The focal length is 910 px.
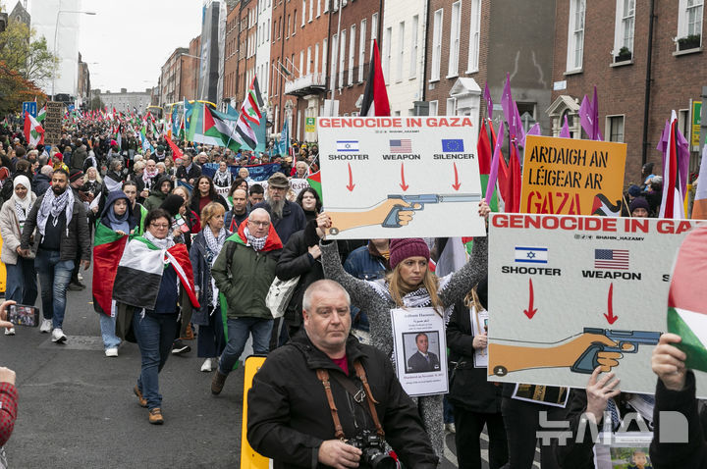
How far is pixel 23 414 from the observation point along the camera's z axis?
7.71 metres

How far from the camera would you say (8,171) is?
17.6 metres

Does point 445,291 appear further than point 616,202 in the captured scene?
No

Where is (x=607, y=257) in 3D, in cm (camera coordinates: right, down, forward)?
(96, 9, 344)

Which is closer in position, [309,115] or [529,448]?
[529,448]

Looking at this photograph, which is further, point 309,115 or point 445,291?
point 309,115

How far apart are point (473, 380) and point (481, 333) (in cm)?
29

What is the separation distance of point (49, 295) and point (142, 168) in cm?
692

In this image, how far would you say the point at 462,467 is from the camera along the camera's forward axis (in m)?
5.68

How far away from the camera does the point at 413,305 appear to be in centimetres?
523

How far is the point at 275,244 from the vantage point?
27.0 ft

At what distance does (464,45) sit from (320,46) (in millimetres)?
24163

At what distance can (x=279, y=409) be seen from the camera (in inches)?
149

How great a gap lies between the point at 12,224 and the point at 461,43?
22.0 m

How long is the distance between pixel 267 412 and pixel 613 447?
4.64 feet

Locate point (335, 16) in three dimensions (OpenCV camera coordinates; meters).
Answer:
(-0.99, -11.96, 49.91)

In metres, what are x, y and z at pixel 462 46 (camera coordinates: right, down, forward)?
(3.68, -6.32, 30.64)

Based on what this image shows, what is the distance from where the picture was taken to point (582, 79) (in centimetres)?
2383

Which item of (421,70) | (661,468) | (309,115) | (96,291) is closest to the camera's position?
(661,468)

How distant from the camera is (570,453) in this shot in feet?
11.7

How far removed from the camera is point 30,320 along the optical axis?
3.90 metres

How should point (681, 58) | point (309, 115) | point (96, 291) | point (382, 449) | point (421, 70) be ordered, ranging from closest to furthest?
point (382, 449) < point (96, 291) < point (681, 58) < point (421, 70) < point (309, 115)

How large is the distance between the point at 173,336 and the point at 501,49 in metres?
22.6
